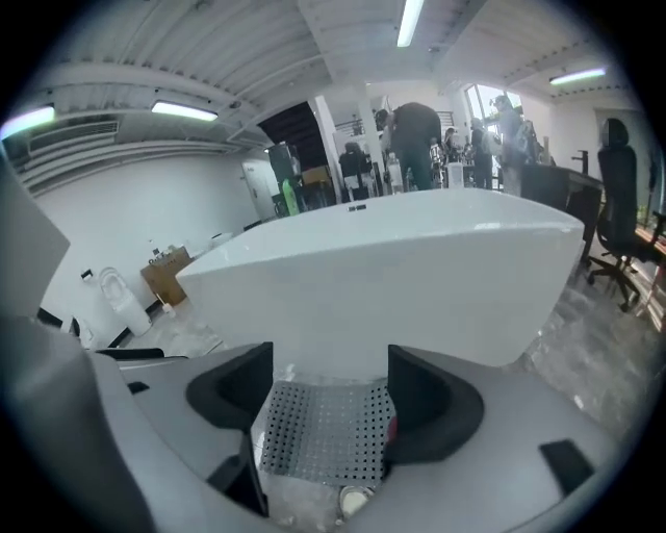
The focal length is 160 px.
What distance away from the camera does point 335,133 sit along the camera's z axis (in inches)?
130.14

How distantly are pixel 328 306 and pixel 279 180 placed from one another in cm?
360.8

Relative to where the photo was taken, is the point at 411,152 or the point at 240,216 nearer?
the point at 411,152

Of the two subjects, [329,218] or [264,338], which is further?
[329,218]

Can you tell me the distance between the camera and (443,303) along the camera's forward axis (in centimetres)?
27.7

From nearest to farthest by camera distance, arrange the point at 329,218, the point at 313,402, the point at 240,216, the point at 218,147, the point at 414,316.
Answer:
the point at 414,316 < the point at 313,402 < the point at 329,218 < the point at 218,147 < the point at 240,216

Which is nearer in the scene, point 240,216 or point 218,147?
point 218,147

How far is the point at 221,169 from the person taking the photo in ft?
9.892

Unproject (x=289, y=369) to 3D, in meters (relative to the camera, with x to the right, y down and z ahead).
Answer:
(-0.183, 0.438, 0.605)

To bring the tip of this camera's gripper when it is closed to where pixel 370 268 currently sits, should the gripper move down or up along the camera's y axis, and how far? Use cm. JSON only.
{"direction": "up", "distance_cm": 5.4}

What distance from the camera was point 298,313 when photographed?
0.382m

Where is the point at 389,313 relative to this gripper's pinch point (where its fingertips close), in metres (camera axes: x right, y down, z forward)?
(0.132, 0.044, 0.213)

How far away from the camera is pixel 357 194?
245.5cm

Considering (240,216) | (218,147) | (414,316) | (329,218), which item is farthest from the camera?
(240,216)

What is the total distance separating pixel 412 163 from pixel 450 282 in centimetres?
154.1

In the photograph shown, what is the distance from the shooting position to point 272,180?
16.815ft

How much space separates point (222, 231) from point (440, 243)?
4.009m

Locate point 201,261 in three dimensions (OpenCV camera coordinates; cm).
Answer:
(-61.1, -3.3, 61.1)

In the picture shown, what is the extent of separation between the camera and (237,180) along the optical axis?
3.584m

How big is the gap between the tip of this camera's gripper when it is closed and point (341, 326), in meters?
0.284

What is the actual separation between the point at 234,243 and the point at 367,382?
95.9 centimetres

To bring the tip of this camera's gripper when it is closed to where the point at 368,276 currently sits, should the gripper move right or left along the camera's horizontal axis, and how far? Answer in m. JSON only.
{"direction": "right", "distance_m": 0.075}

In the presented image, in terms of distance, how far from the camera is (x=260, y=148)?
12.327ft

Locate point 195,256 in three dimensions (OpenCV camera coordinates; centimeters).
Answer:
(-216.1, -19.5, 201.7)

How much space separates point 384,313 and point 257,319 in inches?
14.40

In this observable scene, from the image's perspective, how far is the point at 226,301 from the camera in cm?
43.7

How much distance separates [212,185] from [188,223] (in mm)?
1162
